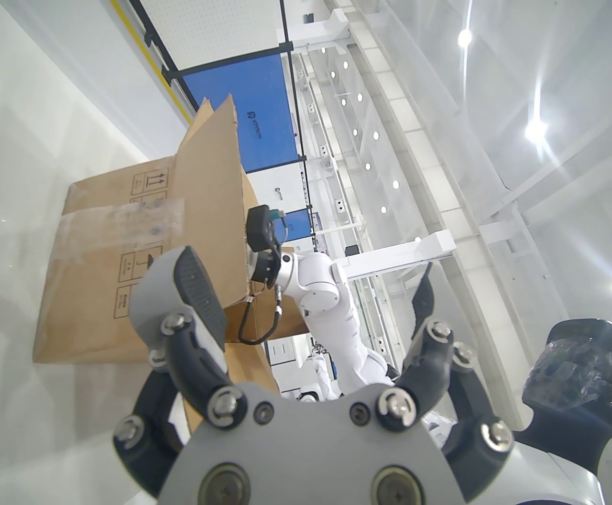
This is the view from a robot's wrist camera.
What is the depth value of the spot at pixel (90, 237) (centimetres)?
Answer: about 24.2 centimetres
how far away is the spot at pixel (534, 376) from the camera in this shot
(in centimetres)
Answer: about 41.8 centimetres
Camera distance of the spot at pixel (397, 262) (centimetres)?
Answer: about 483.8 centimetres
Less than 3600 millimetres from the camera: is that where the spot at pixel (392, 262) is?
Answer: no
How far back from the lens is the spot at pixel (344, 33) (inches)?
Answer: about 224.1 inches
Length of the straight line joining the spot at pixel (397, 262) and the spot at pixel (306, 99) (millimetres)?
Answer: about 5687 millimetres
